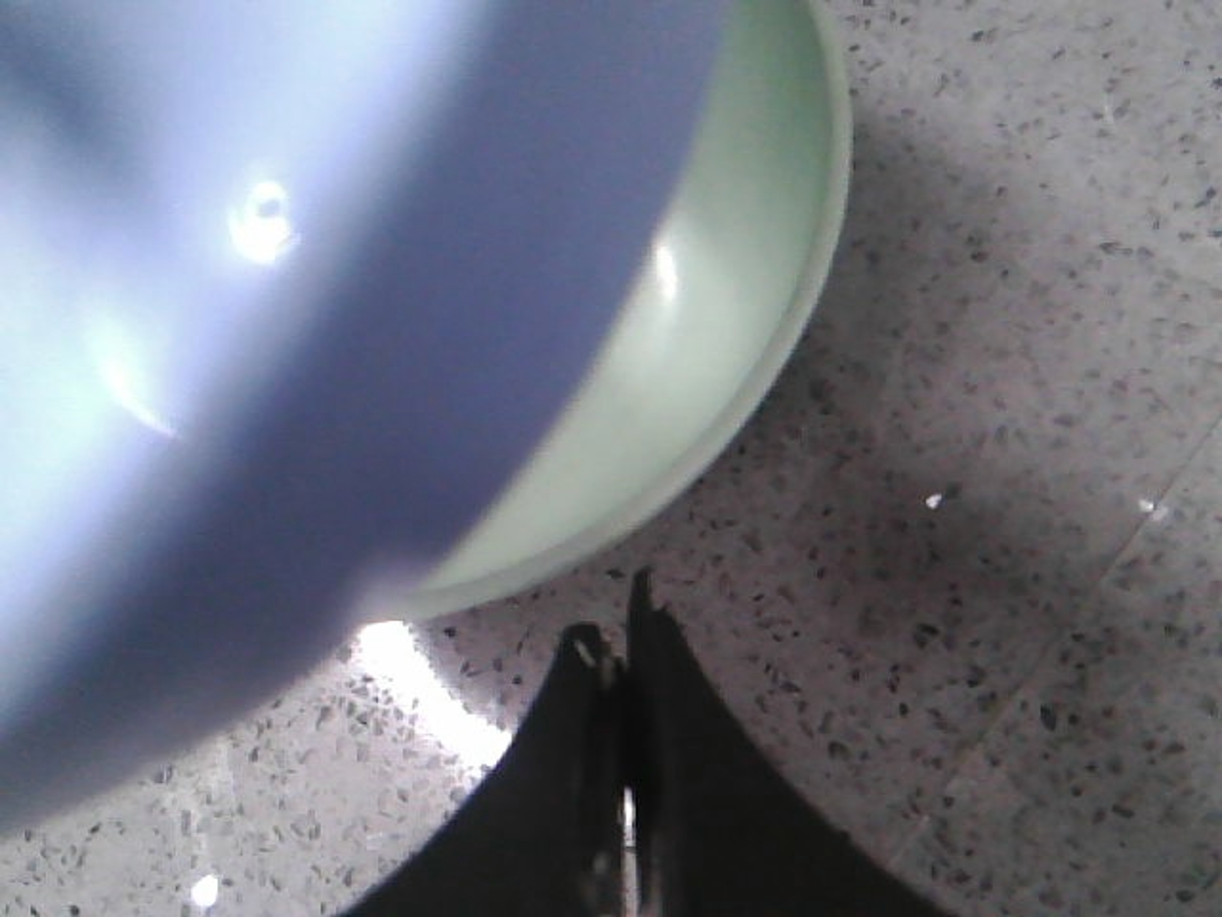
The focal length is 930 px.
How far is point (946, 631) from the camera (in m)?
0.15
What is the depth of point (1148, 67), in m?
0.17
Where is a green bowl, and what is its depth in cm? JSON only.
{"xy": [718, 306], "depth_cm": 15.8}
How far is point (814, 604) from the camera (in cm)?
15.5
